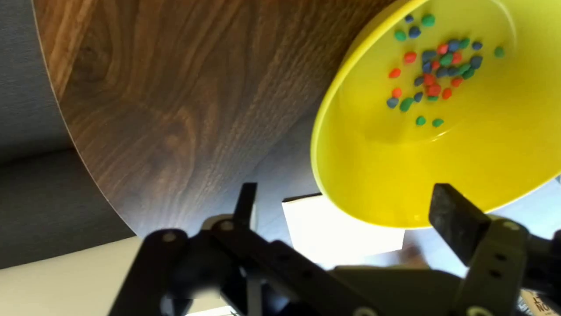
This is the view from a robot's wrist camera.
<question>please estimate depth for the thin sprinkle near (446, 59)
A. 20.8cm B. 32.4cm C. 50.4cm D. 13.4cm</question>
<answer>A</answer>
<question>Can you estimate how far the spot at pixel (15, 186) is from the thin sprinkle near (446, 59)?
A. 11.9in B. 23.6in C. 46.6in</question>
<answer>C</answer>
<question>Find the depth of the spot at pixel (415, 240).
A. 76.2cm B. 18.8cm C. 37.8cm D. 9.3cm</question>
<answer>C</answer>
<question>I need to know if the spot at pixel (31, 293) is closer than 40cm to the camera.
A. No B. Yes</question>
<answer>A</answer>
